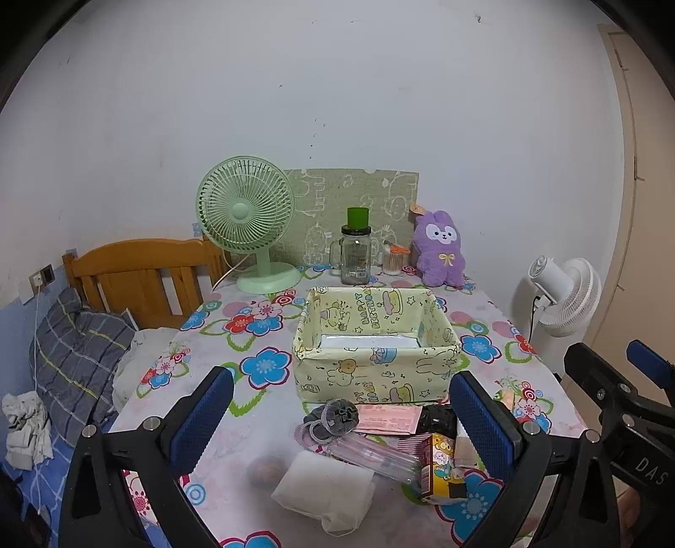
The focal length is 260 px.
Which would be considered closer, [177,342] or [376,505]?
[376,505]

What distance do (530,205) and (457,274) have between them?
43.4 centimetres

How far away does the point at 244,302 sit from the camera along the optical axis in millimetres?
573

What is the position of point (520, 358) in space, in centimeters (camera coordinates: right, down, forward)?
(33.0, 11.6, 38.2)

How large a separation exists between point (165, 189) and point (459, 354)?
0.89m

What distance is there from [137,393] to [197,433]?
0.38 metres

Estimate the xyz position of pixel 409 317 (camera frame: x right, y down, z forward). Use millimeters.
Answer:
(115, 38, 421)

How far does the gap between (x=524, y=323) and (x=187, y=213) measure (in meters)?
1.33

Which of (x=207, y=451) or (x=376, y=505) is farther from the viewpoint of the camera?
(x=207, y=451)

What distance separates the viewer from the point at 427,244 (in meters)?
0.65

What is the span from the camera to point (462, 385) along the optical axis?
0.319 feet

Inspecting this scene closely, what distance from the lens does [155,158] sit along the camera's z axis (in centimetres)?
59.3

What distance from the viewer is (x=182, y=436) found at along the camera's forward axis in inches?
2.44

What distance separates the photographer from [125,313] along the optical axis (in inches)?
30.87

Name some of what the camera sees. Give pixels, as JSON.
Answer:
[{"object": "yellow fabric bin", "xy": [375, 343]}]

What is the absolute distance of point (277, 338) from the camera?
457mm

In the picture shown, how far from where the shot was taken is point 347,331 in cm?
43.6

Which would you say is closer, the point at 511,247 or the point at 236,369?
the point at 236,369
